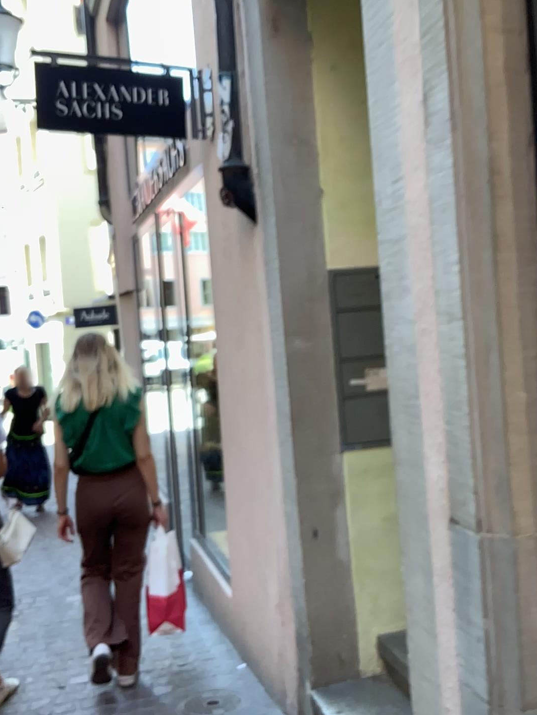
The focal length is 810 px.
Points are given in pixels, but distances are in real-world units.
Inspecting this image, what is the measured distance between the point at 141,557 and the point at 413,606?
2.06m

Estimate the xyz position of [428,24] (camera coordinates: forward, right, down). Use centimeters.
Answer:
(162, 32, -67)

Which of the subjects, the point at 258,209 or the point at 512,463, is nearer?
the point at 512,463

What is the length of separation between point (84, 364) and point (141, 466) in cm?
54

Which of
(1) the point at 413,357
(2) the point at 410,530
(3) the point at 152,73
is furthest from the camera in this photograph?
(3) the point at 152,73

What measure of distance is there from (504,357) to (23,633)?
3.84 meters

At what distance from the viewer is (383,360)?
284 cm

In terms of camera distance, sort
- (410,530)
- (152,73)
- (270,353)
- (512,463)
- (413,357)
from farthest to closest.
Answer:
(152,73) → (270,353) → (410,530) → (413,357) → (512,463)

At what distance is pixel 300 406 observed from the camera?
296 centimetres

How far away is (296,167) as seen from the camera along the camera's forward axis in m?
2.92

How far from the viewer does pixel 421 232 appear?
1.76 metres

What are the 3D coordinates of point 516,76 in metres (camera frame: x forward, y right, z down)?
(1.56, 0.48, -0.54)

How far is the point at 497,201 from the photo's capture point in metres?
1.57

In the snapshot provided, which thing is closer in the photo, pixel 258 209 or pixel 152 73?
pixel 258 209

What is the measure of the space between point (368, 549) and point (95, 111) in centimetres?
218

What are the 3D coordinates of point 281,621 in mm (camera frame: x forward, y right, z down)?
(3150, 50, 1024)

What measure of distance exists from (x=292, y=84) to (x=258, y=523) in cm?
178

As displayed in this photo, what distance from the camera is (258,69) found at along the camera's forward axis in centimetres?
303

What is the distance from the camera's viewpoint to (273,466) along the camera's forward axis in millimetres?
3084

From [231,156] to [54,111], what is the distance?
32.3 inches

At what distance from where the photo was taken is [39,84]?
3.42 metres

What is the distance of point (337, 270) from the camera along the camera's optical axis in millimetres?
3009
